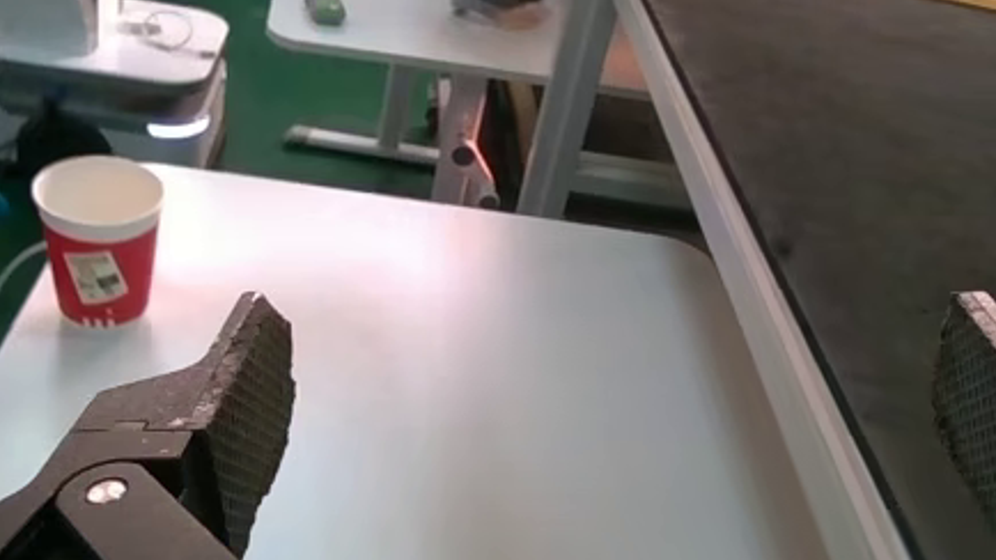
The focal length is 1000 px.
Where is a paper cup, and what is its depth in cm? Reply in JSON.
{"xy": [102, 196], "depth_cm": 67.9}
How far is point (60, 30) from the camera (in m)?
2.027
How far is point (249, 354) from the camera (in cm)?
13.2
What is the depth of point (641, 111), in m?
1.248
